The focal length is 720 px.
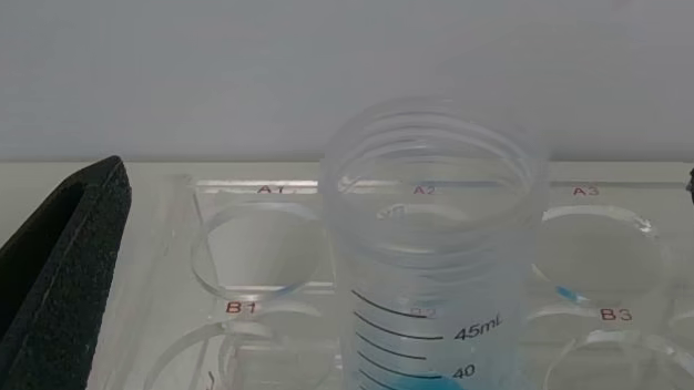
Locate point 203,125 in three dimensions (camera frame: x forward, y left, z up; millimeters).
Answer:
(291, 58, 28)

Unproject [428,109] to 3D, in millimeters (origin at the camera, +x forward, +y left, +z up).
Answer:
(273, -31, 33)

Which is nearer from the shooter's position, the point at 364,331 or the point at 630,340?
the point at 364,331

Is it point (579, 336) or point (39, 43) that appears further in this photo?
point (39, 43)

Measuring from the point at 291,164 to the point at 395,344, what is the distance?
7.94 inches

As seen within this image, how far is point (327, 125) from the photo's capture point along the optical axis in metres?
0.286

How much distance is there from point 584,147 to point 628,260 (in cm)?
5.9

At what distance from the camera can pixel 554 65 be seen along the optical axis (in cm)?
25.7

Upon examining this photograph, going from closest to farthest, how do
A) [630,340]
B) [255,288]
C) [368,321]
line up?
[368,321] → [630,340] → [255,288]

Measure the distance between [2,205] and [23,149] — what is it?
0.092 feet

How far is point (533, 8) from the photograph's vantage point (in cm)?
24.3

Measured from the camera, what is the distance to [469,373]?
103mm

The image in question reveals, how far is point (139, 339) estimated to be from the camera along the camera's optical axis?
0.816 ft

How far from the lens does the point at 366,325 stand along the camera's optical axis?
0.100 m

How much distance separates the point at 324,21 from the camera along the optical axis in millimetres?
253

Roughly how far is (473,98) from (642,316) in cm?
10.0

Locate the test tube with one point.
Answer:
(425, 358)

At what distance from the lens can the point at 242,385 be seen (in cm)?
22.2
